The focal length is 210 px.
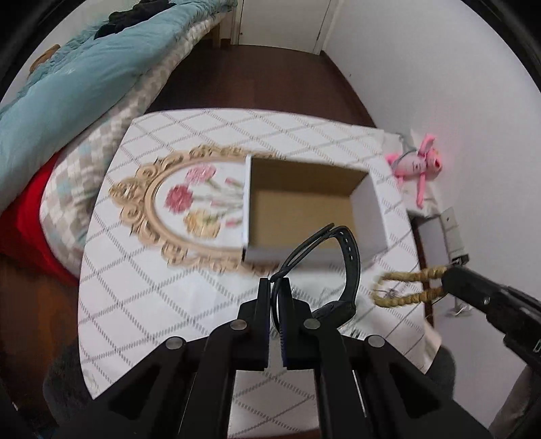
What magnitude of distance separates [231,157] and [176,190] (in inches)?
4.09

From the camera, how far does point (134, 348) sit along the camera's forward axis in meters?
0.194

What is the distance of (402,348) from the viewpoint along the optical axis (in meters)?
0.248

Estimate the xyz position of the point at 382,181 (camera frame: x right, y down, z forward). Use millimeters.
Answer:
(221, -95, 367)

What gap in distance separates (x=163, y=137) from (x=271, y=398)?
0.456m

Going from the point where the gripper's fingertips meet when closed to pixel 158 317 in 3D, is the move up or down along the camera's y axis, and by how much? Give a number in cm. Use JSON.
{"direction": "down", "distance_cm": 7.7}

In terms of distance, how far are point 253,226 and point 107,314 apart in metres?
0.250

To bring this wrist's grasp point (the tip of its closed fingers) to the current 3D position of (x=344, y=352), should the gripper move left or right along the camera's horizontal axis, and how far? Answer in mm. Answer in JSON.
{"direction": "right", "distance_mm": 26}

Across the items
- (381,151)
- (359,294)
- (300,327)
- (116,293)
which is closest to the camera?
(300,327)

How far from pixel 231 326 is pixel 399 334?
315 millimetres

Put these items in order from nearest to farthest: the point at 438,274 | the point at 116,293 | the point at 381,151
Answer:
the point at 438,274 < the point at 116,293 < the point at 381,151

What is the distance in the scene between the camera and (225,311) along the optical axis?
238 mm

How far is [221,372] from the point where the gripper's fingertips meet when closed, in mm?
79

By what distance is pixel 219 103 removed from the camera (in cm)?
100.8

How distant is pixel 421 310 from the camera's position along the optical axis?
276 millimetres

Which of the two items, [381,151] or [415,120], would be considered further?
[415,120]

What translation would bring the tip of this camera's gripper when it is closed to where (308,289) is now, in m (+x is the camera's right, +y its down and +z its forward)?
(0.049, 0.046, 0.135)

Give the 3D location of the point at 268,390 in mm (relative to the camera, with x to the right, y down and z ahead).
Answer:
(-4, 206, 206)

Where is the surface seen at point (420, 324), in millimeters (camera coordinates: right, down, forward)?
(260, 166, 266)

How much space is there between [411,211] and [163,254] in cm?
82.8

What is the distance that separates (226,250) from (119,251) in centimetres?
16.1

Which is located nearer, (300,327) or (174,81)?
(300,327)

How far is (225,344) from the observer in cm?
6.8

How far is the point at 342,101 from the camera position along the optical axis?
48.87 inches

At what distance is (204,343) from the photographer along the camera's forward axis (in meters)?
0.071

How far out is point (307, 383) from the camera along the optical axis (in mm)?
216

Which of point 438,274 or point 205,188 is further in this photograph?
point 205,188
